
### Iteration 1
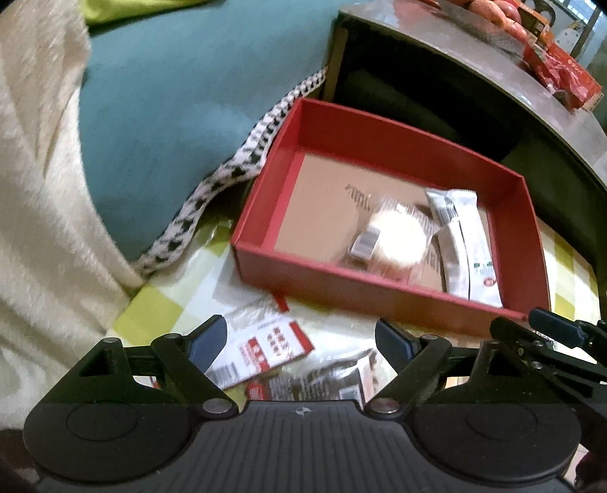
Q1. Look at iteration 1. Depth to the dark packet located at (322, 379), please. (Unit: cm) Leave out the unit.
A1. 20.3


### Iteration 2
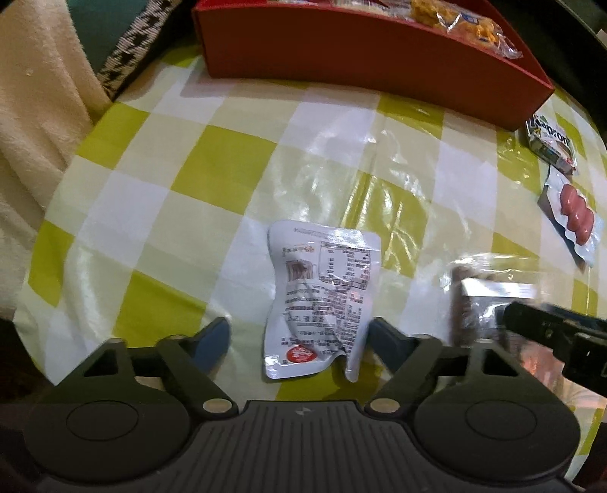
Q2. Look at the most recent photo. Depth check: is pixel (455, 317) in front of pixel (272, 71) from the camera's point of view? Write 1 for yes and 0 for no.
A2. 1

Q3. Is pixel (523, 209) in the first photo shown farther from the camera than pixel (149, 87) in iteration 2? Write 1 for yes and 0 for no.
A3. 1

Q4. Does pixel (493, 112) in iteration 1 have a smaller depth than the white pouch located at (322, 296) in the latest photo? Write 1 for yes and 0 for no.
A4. 0

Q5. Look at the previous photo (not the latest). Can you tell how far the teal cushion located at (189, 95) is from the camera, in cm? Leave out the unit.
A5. 16.4

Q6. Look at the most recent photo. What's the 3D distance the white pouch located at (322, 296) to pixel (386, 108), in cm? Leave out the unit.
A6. 15.2

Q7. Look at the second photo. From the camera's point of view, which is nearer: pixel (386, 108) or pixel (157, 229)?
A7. pixel (157, 229)

